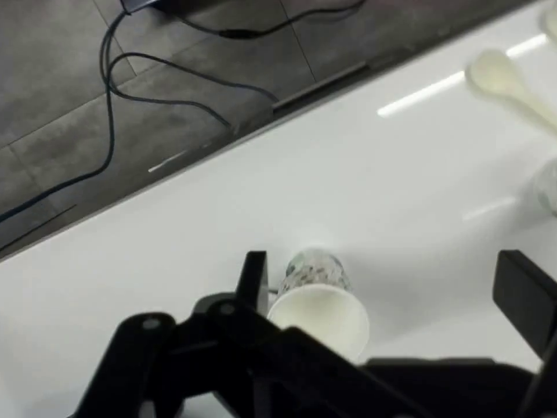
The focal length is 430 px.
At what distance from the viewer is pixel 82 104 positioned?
1.336m

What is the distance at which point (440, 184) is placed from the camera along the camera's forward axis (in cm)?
42.1

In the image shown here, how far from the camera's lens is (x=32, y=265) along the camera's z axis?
488 mm

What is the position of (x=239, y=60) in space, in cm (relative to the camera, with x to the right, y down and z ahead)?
(-11.0, -43.3, 124.8)

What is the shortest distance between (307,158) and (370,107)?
0.078m

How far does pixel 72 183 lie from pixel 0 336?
96.4cm

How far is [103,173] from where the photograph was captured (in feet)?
4.596

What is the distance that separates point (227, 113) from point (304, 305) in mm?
956

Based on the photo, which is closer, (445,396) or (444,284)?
(445,396)

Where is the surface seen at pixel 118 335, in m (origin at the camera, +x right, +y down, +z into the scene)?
(-0.039, 0.031, 0.106)

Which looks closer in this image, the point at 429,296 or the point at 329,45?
the point at 429,296

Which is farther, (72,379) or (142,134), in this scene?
(142,134)

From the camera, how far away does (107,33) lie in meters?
1.252

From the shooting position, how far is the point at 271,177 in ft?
1.421

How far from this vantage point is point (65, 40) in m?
1.280

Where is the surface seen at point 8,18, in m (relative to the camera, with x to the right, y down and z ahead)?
(-0.772, -0.547, 1.275)

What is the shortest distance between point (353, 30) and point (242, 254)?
0.954m

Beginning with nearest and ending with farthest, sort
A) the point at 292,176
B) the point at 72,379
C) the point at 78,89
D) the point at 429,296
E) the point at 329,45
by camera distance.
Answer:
1. the point at 292,176
2. the point at 429,296
3. the point at 72,379
4. the point at 329,45
5. the point at 78,89

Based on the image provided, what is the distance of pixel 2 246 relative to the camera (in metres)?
1.518

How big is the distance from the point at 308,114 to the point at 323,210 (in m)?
0.099

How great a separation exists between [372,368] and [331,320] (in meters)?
0.340

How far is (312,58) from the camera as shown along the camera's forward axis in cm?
123.0

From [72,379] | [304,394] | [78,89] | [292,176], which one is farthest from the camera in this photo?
[78,89]
